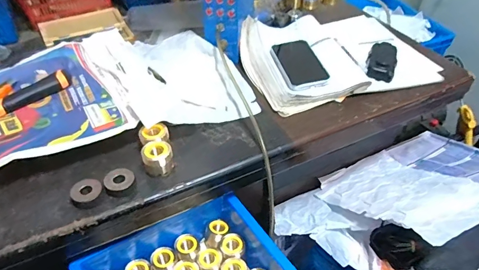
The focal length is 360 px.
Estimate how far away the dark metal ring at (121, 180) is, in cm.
49.4
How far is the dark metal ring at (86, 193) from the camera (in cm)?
48.0
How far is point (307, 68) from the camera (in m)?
0.672
